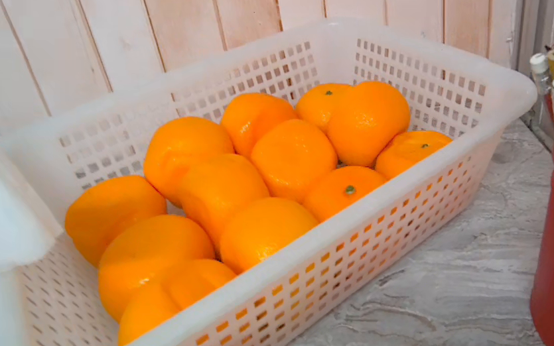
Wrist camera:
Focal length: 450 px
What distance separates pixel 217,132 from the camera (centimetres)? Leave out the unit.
39.0
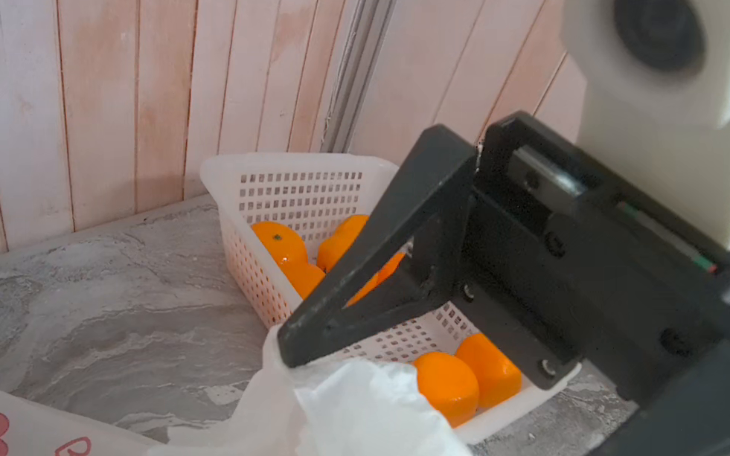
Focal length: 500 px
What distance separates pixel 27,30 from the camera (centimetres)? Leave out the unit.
44.0
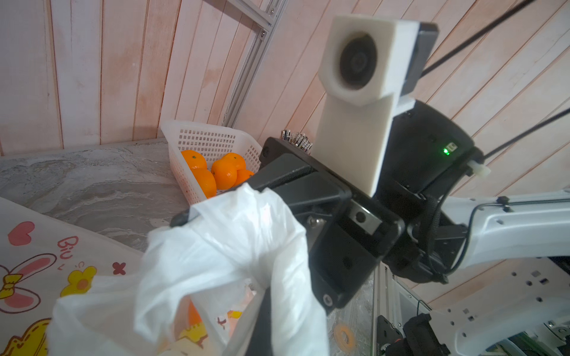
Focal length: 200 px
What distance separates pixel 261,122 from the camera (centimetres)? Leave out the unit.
73.3
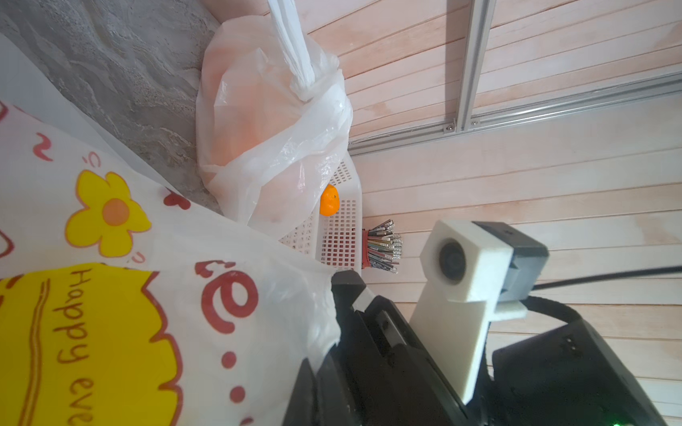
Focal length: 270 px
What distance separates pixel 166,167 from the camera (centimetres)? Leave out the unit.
28.7
